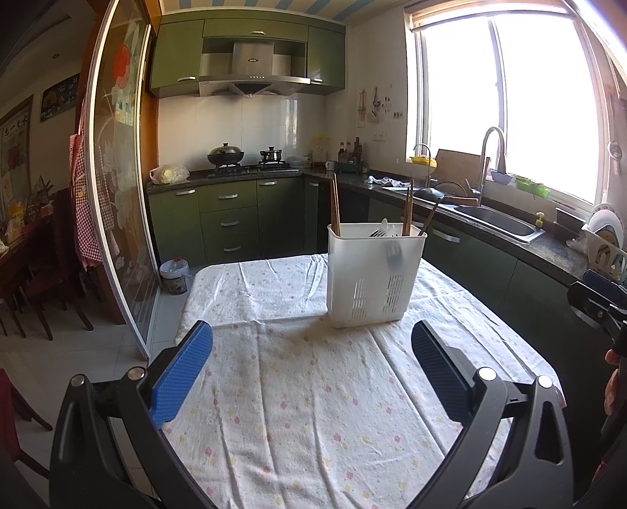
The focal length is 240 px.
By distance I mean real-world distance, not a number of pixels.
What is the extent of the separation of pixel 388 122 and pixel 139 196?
6.430ft

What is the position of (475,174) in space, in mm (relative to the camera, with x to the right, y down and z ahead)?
(914, -458, 1063)

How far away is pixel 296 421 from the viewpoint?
0.227 m

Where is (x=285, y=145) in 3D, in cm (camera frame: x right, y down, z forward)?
(-26.4, -115.1, 231.6)

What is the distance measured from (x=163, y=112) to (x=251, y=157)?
1.038m

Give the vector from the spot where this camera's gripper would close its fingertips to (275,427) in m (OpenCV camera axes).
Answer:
(-0.040, 0.156, 0.088)

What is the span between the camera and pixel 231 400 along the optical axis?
0.807 ft

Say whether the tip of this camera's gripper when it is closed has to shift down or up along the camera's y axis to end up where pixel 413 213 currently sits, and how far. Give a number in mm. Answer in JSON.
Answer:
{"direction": "up", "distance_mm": 213}

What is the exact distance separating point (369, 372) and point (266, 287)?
0.272 meters

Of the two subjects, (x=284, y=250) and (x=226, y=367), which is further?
(x=284, y=250)

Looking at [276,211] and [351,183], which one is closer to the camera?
[351,183]

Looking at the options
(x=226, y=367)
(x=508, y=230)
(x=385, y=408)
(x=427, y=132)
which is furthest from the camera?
(x=427, y=132)

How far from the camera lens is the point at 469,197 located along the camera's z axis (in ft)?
3.240

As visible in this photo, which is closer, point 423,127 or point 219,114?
point 423,127

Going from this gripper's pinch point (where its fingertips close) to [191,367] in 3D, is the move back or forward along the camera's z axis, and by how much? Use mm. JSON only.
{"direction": "back", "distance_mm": 46}

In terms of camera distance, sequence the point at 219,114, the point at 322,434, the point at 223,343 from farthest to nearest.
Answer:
the point at 219,114 → the point at 223,343 → the point at 322,434

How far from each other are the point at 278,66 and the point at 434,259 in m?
2.342

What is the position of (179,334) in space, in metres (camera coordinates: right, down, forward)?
(-0.217, 0.128, 0.340)

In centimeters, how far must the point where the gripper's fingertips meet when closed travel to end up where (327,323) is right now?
27.4

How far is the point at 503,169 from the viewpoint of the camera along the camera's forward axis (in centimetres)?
72.4

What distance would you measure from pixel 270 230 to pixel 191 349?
1.991 metres

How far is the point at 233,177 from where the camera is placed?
5.619 ft

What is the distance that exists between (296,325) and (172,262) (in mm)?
1705

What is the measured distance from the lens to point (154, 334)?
1.226m

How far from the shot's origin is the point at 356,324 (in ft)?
1.253

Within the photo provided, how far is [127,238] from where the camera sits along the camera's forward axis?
1096mm

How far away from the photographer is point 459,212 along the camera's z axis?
0.803 meters
